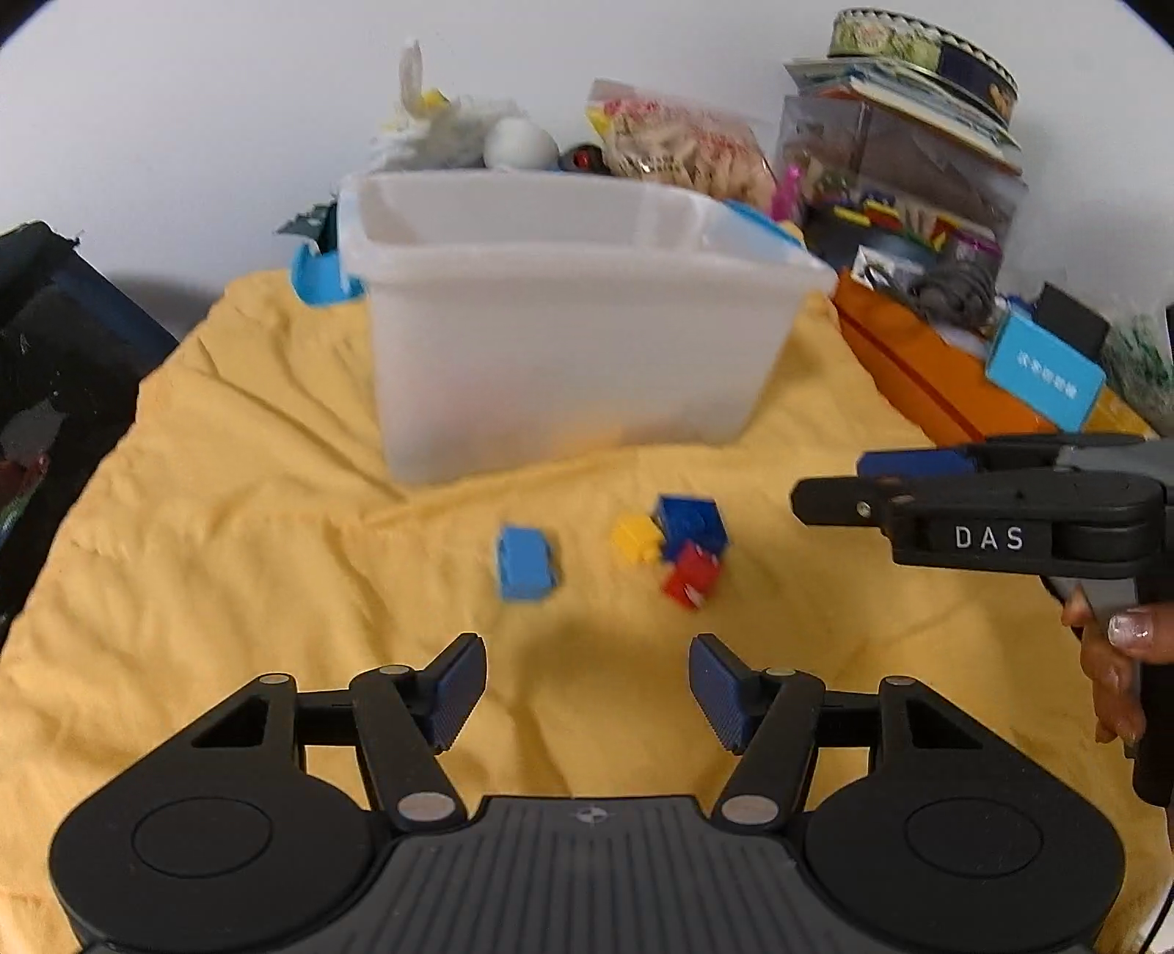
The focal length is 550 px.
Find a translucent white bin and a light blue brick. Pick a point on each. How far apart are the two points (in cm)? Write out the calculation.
Translucent white bin: at (558, 323), depth ≈ 23.3 cm
Light blue brick: at (525, 562), depth ≈ 22.7 cm
Offset across the image ≈ 10.6 cm
Depth offset = 23.3 - 22.7 = 0.6 cm
Straight-line distance = √(offset across the image² + depth offset²) = √(10.6² + 0.6²) = 10.6 cm
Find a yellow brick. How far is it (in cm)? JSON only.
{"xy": [637, 538], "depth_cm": 25.0}
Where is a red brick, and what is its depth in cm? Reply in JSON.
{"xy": [692, 577], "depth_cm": 23.5}
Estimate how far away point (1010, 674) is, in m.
0.226
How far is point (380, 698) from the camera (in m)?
0.088
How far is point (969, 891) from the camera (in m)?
0.038
